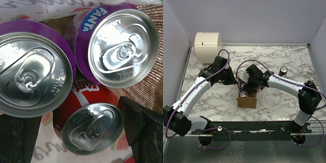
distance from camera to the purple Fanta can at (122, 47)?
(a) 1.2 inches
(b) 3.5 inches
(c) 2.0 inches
(b) 3.5 inches
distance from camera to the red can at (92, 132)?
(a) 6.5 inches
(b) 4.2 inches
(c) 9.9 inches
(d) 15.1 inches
(b) 4.2 inches
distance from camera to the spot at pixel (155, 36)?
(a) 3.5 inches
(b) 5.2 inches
(a) 3.5 inches
